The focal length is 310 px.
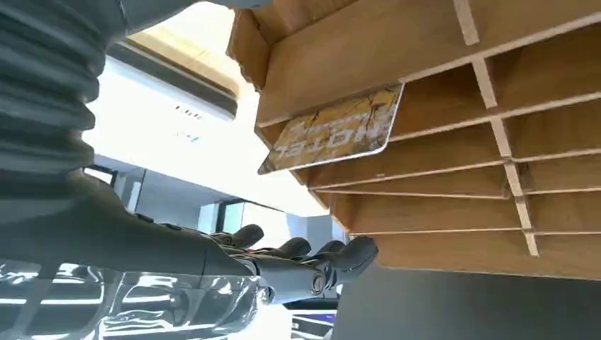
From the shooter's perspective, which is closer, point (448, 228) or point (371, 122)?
point (371, 122)

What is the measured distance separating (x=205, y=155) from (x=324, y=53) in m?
0.317

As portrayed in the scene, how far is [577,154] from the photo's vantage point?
110 mm

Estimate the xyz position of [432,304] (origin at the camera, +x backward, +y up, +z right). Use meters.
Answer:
(-0.240, -0.104, 0.104)

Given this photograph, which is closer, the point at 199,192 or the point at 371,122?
the point at 371,122

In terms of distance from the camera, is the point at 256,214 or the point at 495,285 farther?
the point at 256,214

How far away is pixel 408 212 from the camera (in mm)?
189

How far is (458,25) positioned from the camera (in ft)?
0.332

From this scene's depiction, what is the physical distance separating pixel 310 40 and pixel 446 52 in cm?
7.3

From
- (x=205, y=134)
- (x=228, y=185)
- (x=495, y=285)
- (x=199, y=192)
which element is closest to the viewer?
(x=495, y=285)

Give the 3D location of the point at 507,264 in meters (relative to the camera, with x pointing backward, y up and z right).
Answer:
(-0.170, -0.052, 0.116)

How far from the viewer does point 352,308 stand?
0.287 m

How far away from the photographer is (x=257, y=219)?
3562 mm

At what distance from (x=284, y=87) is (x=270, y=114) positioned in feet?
0.050

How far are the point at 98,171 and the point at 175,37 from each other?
333.5 cm

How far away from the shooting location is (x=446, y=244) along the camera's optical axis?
0.194 metres

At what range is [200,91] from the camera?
250mm

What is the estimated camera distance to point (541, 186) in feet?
0.424

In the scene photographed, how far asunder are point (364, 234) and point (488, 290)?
10.6 centimetres

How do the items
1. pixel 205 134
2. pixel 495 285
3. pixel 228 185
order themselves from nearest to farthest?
pixel 495 285 → pixel 205 134 → pixel 228 185

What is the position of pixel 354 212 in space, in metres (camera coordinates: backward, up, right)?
(-0.210, -0.027, 0.036)

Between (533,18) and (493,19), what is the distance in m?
0.010

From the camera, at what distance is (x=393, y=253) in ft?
0.698
